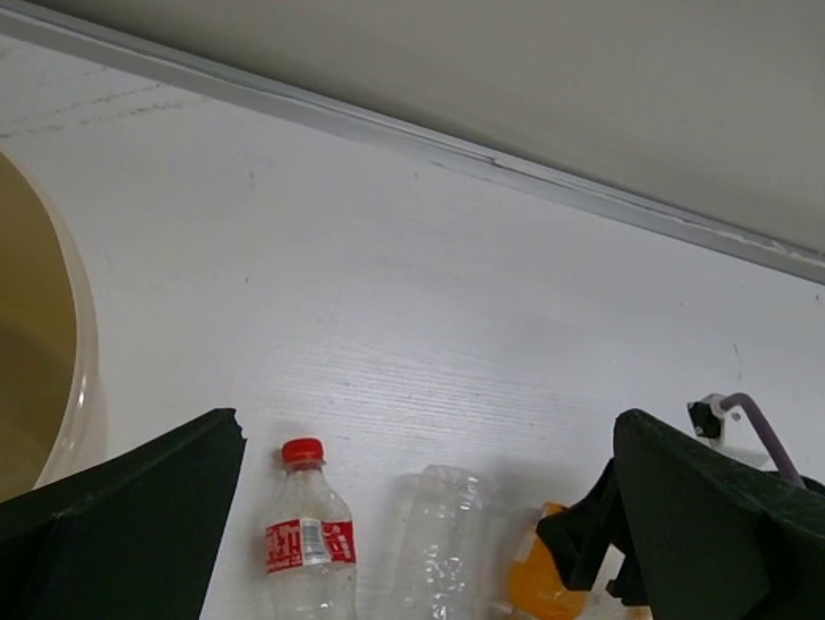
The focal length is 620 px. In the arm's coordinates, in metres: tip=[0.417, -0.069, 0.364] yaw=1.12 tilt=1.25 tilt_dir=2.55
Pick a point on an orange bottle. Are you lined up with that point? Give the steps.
Orange bottle: at (546, 606)
Spot straight below the gripper: (254, 517)
Gap right in the image ≈ 0.213 m
Gap up in the image ≈ -0.063 m
Image right, in the arm's axes = (cos(yaw), sin(yaw)) = (cos(1.12), sin(1.12)) = (0.436, 0.900)
Image up, in the arm's axes = (-sin(yaw), cos(yaw)) = (-0.900, 0.436)
Move = gap right * image right + gap up * image up = 0.213 * (0.436, 0.900) + (-0.063) * (-0.900, 0.436) = (0.150, 0.164) m
New position = tip + move = (0.417, -0.069) + (0.150, 0.164) = (0.567, 0.095) m
Length of the move = sqrt(0.150^2 + 0.164^2) = 0.222 m
Lined up (within 0.02 m)? 0.222 >= 0.02, so no
